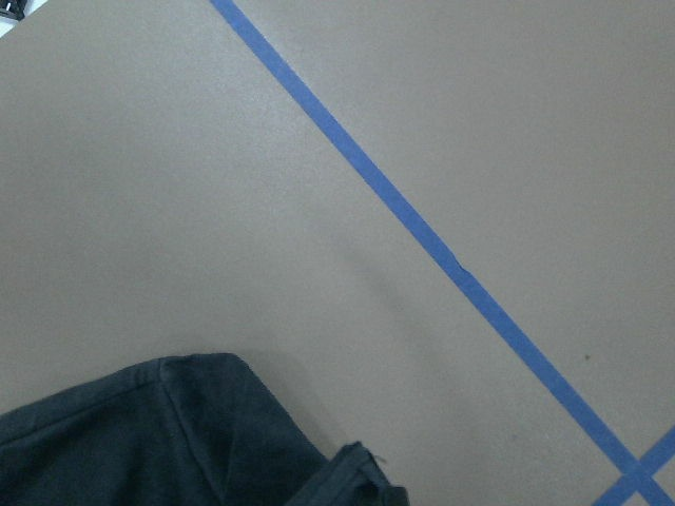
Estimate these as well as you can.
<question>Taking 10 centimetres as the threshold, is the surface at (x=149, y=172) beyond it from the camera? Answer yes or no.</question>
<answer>Yes.</answer>
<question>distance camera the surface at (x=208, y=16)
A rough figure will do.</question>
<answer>I'd say 28 centimetres.</answer>
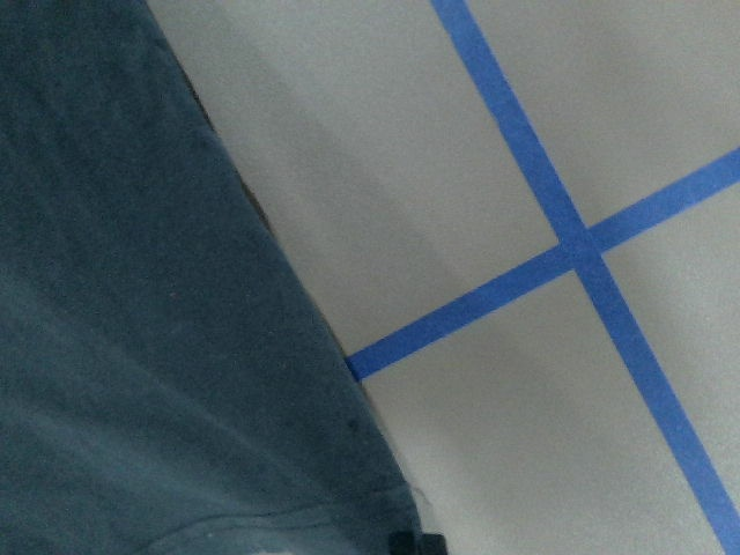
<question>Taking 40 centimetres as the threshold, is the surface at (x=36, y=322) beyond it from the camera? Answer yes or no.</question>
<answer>No.</answer>
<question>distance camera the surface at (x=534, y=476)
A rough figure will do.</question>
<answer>I'd say 19 centimetres.</answer>
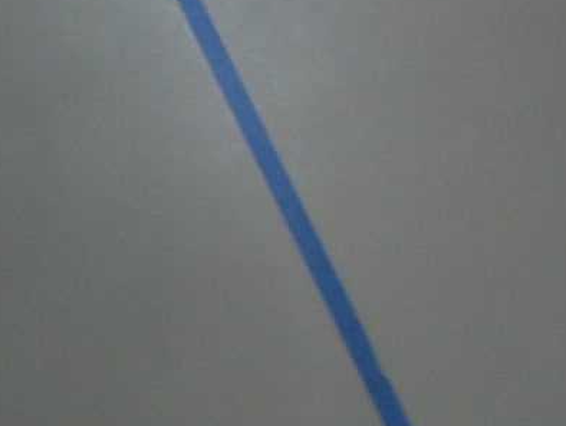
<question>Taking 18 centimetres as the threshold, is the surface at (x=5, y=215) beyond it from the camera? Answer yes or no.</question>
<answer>Yes.</answer>
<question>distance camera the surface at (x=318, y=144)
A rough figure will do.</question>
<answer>I'd say 30 centimetres.</answer>
